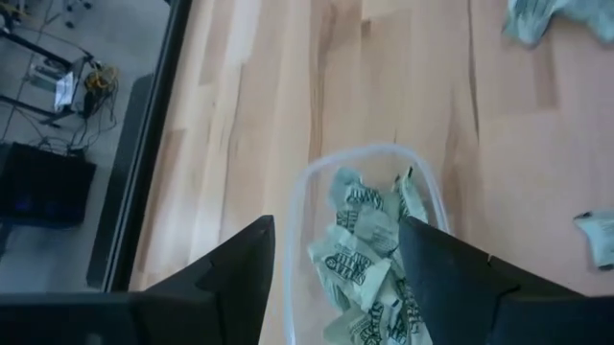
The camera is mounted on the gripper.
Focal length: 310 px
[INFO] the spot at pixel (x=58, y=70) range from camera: 2.80 m
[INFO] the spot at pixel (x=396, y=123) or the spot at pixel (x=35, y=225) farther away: The spot at pixel (x=35, y=225)
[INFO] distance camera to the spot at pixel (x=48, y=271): 2.29 m
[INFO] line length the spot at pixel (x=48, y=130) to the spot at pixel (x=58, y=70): 0.56 m
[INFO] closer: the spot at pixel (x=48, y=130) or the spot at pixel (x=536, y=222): The spot at pixel (x=536, y=222)
